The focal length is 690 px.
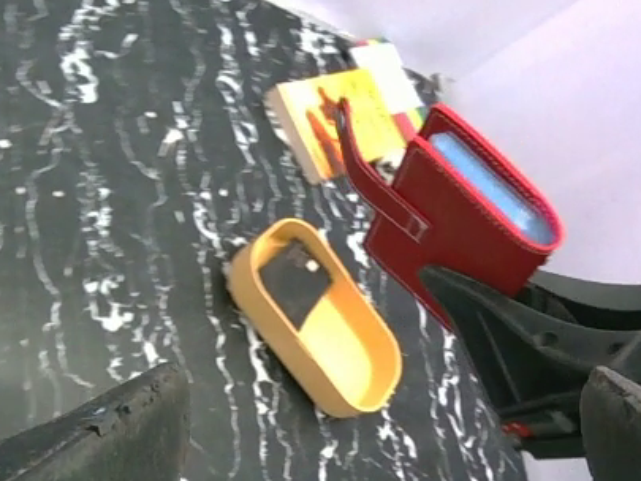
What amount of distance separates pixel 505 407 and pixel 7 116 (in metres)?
0.416

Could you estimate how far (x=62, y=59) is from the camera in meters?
0.580

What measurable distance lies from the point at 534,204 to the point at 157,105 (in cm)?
43.7

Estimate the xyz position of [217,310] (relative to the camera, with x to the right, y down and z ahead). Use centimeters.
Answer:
(-8.5, 6.0, 58.9)

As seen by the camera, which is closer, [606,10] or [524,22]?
[606,10]

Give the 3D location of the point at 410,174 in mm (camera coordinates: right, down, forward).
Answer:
(39, -27, 289)

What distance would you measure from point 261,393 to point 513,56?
63.8 cm

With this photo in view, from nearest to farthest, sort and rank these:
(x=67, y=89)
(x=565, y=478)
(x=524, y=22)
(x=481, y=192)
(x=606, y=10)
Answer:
(x=481, y=192)
(x=67, y=89)
(x=565, y=478)
(x=606, y=10)
(x=524, y=22)

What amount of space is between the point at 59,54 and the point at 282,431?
35.6cm

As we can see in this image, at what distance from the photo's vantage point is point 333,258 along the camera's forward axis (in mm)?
650

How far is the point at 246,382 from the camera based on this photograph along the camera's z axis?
581 mm

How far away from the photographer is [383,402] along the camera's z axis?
0.623 meters

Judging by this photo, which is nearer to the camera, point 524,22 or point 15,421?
point 15,421

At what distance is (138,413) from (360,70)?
764mm

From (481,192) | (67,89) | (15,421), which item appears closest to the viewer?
(481,192)

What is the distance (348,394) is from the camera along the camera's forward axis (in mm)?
641

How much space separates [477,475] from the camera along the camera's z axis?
0.748 metres

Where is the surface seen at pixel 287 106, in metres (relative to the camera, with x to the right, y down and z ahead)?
(-0.032, -0.136, 0.726)

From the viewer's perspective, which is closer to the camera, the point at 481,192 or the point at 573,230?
the point at 481,192

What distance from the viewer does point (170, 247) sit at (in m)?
0.582

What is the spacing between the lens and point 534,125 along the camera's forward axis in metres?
0.927

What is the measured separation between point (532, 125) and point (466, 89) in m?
0.138

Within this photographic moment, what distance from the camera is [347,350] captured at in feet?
2.179
